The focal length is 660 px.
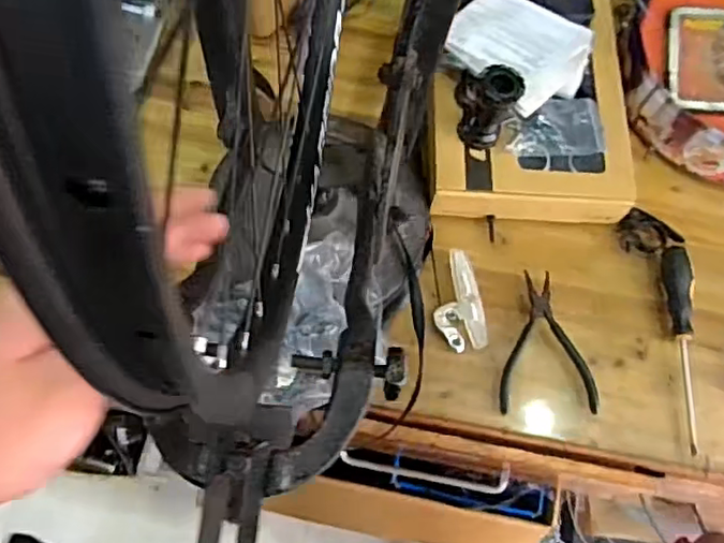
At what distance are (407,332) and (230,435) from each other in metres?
0.379

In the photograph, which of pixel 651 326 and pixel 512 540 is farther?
pixel 512 540

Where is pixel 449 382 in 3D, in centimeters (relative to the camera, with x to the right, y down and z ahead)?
(9.4, 11.8, 70.6)

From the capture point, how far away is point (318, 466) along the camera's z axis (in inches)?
12.68

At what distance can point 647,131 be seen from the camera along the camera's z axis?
2.666 feet

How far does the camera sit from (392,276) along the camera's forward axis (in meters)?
0.691

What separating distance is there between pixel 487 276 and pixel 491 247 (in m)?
0.038

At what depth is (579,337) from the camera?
733 millimetres

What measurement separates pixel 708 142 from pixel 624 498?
56.7 cm

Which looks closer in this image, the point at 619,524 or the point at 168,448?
the point at 168,448

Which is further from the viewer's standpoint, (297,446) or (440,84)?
(440,84)

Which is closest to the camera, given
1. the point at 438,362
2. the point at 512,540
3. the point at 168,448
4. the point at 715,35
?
the point at 168,448

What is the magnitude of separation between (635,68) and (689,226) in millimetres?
203

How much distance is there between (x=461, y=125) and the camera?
2.427 feet

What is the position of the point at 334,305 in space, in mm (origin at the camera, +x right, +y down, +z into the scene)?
(-28, 34, 671)

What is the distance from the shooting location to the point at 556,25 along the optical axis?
72.7cm

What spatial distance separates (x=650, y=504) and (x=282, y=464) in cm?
87.7

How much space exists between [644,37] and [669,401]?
0.416 m

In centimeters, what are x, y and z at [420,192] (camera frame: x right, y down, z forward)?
(6.7, -8.9, 75.0)

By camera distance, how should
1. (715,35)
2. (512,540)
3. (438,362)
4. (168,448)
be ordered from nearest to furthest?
(168,448) < (438,362) < (715,35) < (512,540)

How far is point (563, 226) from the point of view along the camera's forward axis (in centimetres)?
75.4

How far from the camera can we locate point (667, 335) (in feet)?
2.399

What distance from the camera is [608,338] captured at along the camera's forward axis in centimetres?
73.6
